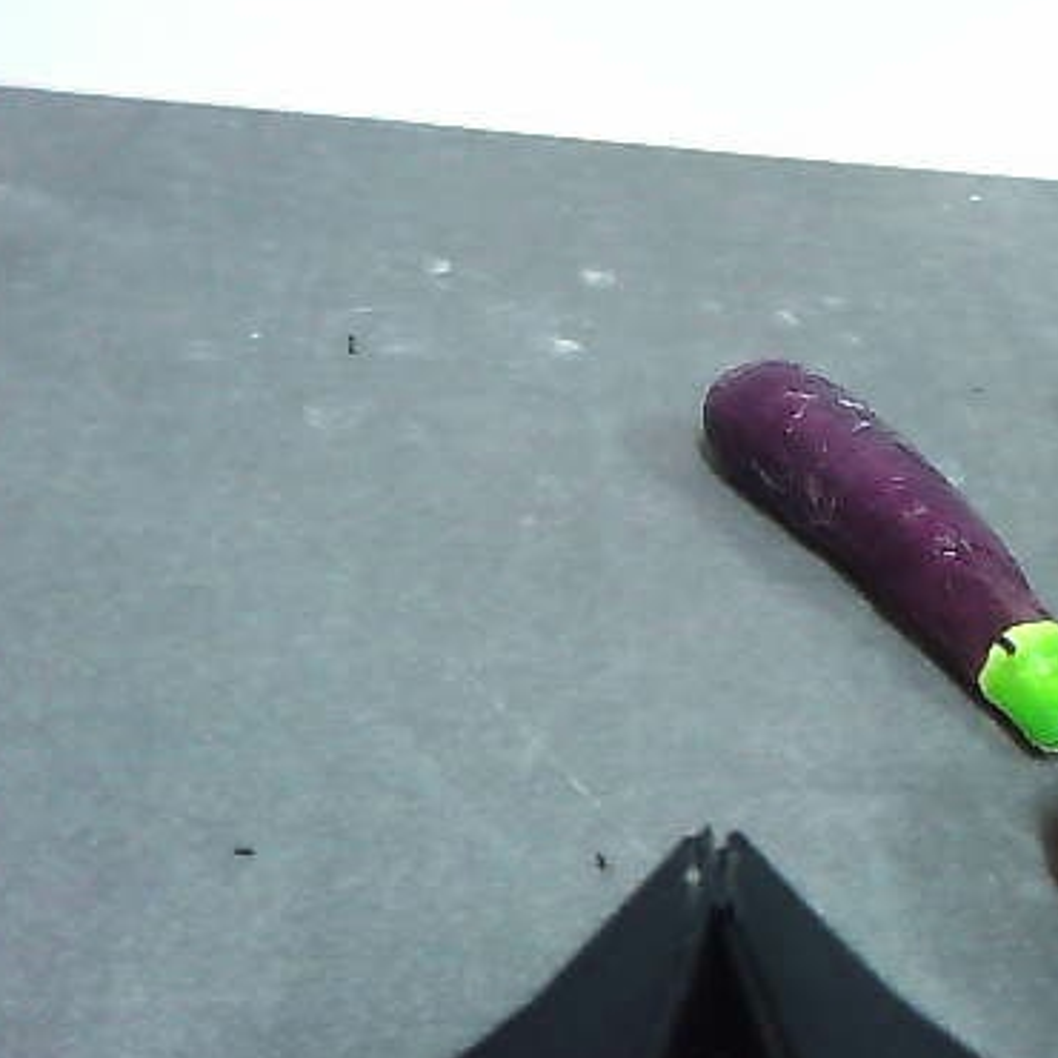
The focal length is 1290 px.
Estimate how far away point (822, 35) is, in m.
0.704
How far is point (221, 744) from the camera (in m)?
0.293
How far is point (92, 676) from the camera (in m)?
0.307
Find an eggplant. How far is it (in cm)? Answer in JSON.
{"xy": [885, 536], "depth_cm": 35.4}
